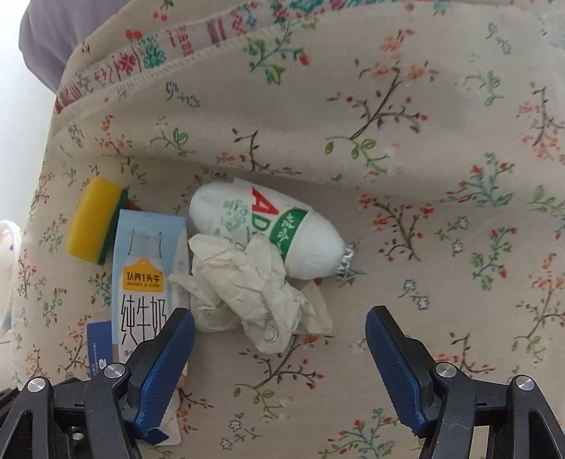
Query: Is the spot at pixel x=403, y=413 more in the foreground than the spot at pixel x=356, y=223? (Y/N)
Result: Y.
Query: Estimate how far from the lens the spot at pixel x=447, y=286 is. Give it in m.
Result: Approx. 0.204 metres.
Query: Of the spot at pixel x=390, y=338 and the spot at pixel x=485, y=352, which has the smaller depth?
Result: The spot at pixel x=390, y=338.
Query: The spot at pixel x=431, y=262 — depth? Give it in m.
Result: Approx. 0.214 metres.
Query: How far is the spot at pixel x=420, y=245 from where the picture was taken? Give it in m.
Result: Approx. 0.221 metres.
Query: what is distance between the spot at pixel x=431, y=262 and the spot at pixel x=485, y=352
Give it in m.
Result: Approx. 0.116 metres.
